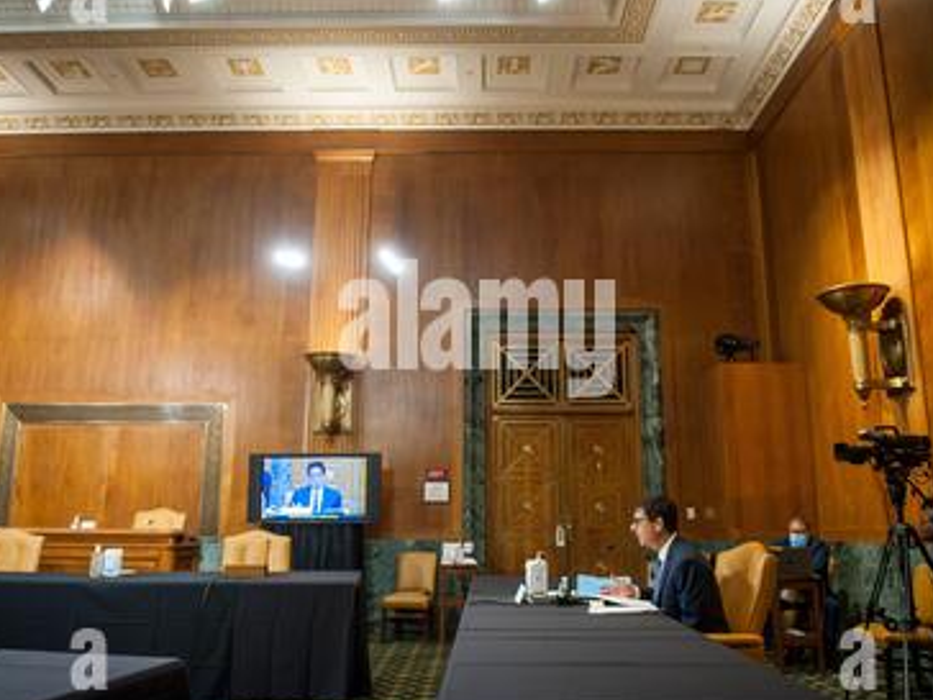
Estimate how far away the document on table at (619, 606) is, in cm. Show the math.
Edges: (587, 608), (657, 607)
Actual size ~ 30.0 cm
Apparent size = sqrt((657 - 587)**2 + (608 - 607)**2) = 70 px
Focal length ~ 770 px
Depth = focal length * actual size / apparent size = 770 * 30.0 / 70 = 330.0 cm
